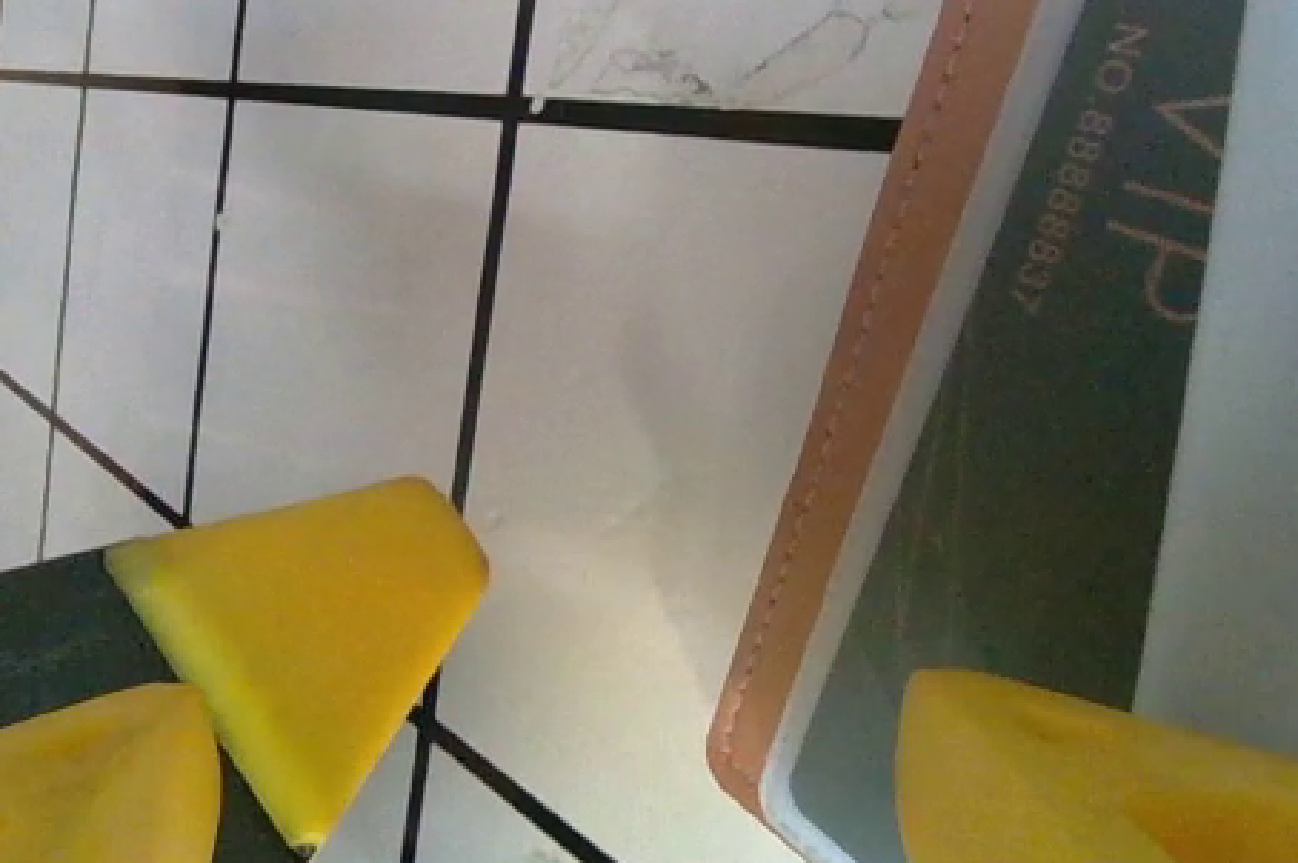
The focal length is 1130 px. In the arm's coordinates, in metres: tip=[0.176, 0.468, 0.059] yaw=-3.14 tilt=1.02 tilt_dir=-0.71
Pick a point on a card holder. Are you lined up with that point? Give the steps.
Card holder: pixel (847, 430)
Spot straight below the gripper: (857, 675)
Offset right in the image ~ 0.001 m
Offset up in the image ~ 0.026 m
Image right, in the arm's axes = (cos(yaw), sin(yaw)) = (cos(-3.14), sin(-3.14)) = (-1.000, -0.002)
Image up, in the arm's axes = (-sin(yaw), cos(yaw)) = (0.002, -1.000)
Move = offset right * image right + offset up * image up = 0.001 * (-1.000, -0.002) + 0.026 * (0.002, -1.000) = (-0.001, -0.026) m
Target = tip + move = (0.176, 0.468) + (-0.001, -0.026) = (0.175, 0.442) m
Length of the move = sqrt((-0.001)**2 + (-0.026)**2) = 0.026 m
Lined up (within 0.02 m)? 0.026 >= 0.02, so no
